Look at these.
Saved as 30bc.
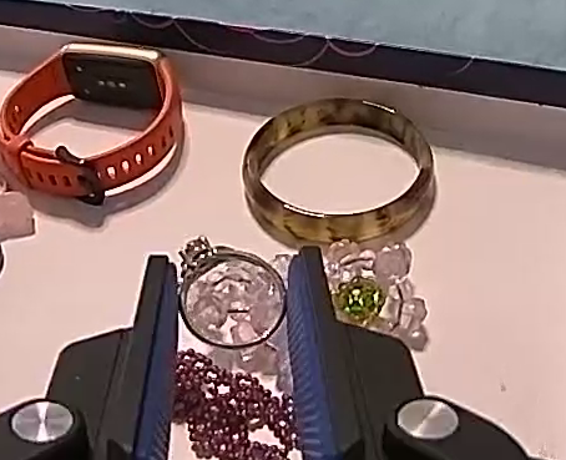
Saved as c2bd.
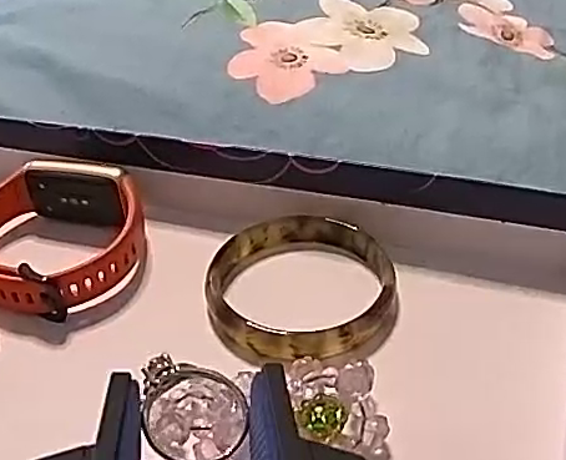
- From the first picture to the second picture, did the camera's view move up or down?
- up
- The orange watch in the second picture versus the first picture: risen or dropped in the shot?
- dropped
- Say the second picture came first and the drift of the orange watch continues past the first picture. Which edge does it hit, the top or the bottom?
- the top
